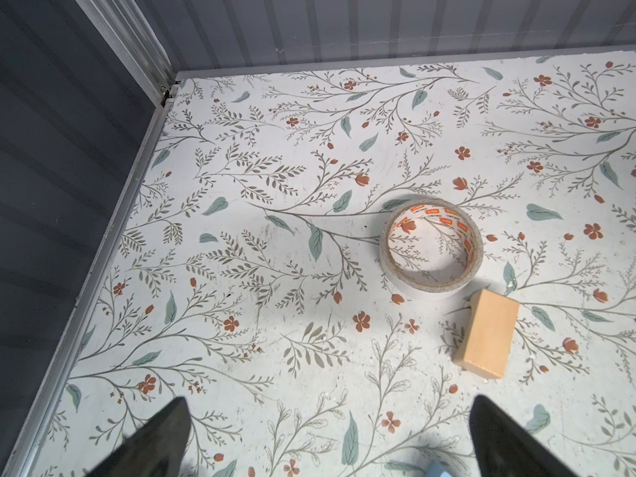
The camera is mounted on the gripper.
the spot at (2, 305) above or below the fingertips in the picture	Above
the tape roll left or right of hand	Right
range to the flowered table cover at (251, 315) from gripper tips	20.2 cm
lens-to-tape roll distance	28.6 cm
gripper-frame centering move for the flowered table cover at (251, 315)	Left by 7.4 cm / down by 9.1 cm
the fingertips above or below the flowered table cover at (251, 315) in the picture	Below
